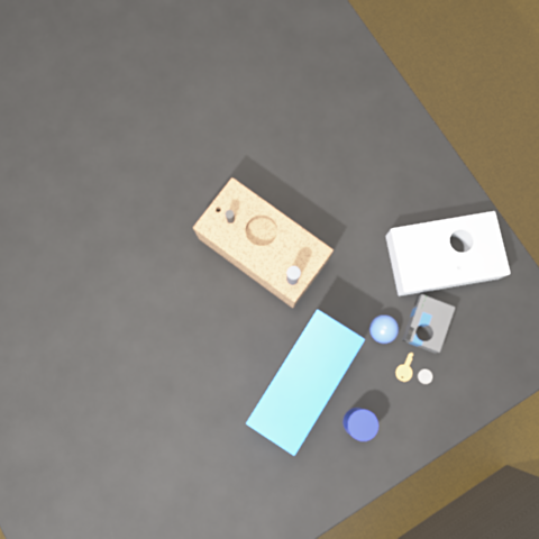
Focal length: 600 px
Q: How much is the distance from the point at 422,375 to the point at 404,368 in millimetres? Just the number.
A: 28
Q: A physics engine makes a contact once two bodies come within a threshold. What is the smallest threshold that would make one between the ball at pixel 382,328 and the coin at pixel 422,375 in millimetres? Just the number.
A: 63
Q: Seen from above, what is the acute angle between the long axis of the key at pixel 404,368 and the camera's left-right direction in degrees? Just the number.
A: 86
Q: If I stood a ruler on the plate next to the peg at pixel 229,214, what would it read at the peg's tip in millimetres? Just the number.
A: 29
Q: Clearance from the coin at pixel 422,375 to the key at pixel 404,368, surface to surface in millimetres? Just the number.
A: 9
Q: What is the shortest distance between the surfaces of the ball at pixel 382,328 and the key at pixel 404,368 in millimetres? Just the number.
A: 35
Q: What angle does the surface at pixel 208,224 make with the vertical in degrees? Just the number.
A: 90
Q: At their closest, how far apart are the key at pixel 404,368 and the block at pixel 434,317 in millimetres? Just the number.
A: 12
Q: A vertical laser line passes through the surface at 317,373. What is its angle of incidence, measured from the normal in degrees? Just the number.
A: 0
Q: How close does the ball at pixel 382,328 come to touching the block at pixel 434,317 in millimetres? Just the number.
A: 13
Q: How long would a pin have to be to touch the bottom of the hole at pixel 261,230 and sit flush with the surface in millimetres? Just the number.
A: 18
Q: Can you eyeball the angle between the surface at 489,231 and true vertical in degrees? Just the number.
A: 90
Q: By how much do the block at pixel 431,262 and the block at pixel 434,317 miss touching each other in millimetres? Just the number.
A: 6
